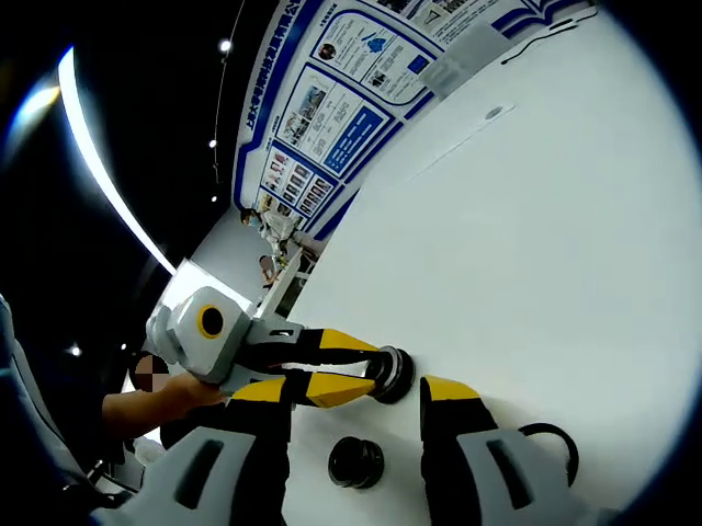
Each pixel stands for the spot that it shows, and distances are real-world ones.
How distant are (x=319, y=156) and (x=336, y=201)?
28.56 inches

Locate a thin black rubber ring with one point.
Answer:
(548, 444)

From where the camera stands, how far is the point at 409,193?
39.6cm

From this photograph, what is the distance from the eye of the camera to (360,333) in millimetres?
258

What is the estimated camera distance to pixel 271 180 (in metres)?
3.09

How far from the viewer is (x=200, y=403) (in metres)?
0.17

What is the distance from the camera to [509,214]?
0.503 ft

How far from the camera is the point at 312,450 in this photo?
184mm

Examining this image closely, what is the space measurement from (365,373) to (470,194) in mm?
208

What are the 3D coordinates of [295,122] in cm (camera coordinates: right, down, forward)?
(-67.2, -168.3, 215.2)

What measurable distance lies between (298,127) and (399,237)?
2.56 m

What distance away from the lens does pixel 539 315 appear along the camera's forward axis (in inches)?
3.71

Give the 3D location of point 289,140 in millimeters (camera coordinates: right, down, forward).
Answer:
(-805, -1590, 2411)

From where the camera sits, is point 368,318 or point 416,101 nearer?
point 368,318

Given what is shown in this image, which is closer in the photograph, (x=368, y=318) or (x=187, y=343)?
(x=187, y=343)

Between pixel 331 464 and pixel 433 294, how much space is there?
161mm

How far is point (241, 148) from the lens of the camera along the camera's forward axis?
2.69 meters

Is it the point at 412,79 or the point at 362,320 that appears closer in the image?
the point at 362,320
